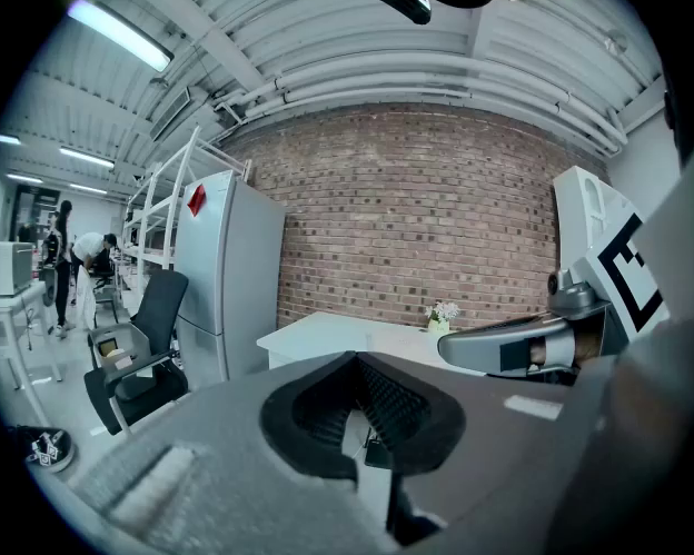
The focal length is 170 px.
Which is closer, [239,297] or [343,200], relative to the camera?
[239,297]

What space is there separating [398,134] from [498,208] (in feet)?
3.018

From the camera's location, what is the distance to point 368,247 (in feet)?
3.612

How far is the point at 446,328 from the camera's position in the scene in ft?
2.852

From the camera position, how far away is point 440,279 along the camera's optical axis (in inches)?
38.76

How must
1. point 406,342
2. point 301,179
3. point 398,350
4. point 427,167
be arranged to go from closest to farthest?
point 398,350 → point 406,342 → point 427,167 → point 301,179

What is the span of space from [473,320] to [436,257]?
494 millimetres

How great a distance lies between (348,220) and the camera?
1.131 m

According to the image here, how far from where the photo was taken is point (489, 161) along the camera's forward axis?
0.837 metres

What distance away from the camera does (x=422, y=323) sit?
3.354 feet

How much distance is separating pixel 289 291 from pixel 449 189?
1.381 metres

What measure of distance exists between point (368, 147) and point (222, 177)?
1.021 metres

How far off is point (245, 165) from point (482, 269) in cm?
215.9

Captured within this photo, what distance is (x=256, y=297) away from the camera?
1.003m

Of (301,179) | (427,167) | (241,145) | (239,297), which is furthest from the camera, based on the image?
(241,145)

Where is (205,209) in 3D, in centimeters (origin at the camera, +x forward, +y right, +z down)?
(70.4, -75.8, -35.4)

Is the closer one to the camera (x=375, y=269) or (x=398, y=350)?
(x=398, y=350)

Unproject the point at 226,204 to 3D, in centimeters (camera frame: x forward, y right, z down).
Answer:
(68.9, -60.0, -35.8)

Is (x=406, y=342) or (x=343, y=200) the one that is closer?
(x=406, y=342)

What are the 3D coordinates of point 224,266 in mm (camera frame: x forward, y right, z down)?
(744, -622, -52)

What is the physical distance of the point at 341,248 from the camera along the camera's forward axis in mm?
1150

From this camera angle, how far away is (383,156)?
1048mm

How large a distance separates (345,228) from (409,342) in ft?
2.703
